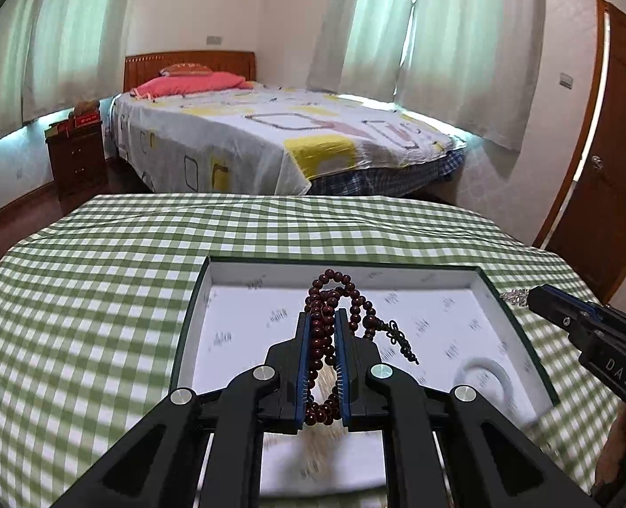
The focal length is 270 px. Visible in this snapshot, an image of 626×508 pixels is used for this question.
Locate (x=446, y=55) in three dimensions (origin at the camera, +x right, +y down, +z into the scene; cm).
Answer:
(80.3, -122.3, 118.1)

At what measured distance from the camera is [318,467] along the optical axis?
146 mm

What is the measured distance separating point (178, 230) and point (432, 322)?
34.4cm

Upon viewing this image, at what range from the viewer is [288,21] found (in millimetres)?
1824

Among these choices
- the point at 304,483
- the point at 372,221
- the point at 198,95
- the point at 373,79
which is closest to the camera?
the point at 304,483

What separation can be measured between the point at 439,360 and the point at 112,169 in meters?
2.41

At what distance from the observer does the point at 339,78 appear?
5.640 ft

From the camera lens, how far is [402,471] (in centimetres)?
3.8

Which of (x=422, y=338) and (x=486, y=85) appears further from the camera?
(x=486, y=85)

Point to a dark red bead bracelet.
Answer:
(319, 337)

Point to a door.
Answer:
[620, 156]

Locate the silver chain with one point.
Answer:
(513, 296)

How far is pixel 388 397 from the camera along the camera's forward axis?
0.06 m

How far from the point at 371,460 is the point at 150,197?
1.762 ft

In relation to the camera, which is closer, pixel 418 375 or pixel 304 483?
pixel 304 483

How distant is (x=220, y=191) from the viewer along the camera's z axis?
692 mm

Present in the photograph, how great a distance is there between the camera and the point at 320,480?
0.455 ft

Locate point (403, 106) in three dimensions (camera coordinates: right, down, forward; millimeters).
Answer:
(599, -990, 1549)

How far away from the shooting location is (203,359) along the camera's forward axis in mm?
206

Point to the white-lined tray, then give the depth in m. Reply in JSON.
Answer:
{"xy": [483, 292], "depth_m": 0.295}

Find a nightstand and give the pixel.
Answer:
[77, 160]

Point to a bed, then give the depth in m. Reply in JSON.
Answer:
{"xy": [276, 134], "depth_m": 0.558}

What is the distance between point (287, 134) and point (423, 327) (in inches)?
19.69
